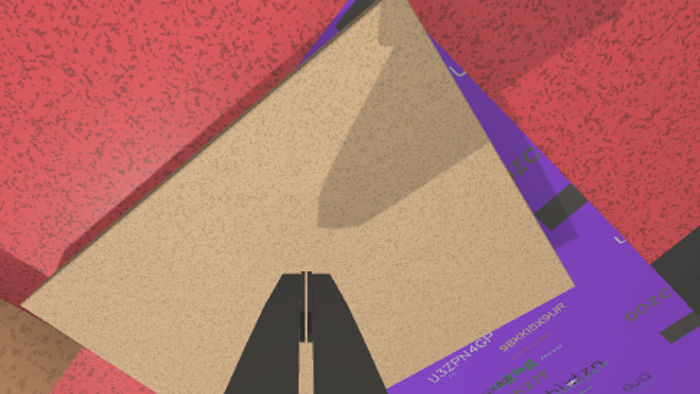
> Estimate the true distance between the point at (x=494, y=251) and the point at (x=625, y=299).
0.142 meters.
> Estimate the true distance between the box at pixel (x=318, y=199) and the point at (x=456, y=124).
0.071 meters.
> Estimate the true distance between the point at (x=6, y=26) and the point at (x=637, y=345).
0.444 meters.
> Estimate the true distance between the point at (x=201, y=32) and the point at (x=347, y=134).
0.084 meters.
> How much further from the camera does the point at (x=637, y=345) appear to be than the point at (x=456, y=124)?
0.134 meters.
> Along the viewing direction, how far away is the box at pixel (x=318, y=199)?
0.155 meters.
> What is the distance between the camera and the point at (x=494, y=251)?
0.186 meters.
